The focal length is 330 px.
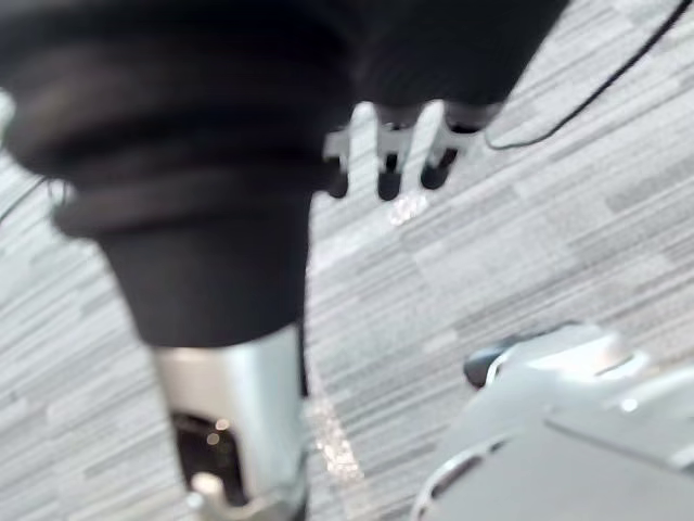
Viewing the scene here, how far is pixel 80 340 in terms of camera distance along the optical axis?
29.99 inches

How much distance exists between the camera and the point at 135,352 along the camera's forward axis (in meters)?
0.704

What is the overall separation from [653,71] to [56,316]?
52.30 inches

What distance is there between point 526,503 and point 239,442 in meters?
0.137

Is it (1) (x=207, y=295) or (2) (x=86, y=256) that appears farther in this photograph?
(2) (x=86, y=256)

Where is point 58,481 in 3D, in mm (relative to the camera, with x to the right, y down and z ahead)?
(-611, 454, 699)

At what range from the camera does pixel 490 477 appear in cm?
16.2

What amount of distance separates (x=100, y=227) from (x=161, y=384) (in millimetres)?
38

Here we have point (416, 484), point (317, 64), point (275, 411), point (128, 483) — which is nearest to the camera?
point (317, 64)

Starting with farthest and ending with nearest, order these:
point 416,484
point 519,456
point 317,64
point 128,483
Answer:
1. point 128,483
2. point 416,484
3. point 519,456
4. point 317,64

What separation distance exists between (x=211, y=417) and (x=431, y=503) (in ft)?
0.503

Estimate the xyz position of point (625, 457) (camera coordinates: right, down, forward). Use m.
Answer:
(0.117, 0.076, 0.132)

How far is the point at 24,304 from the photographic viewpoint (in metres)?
0.858

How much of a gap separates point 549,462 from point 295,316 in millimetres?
155

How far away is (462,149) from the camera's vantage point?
129mm

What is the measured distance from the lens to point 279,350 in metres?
0.071

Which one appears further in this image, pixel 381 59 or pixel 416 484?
pixel 416 484

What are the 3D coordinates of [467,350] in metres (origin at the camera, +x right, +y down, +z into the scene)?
(0.202, 0.120, 0.510)

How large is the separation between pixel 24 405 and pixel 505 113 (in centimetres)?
123.6

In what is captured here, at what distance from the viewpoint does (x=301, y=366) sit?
0.078m

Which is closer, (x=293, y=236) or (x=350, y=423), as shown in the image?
(x=293, y=236)

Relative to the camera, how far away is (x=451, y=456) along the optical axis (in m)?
0.206

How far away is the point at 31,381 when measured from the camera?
0.786m
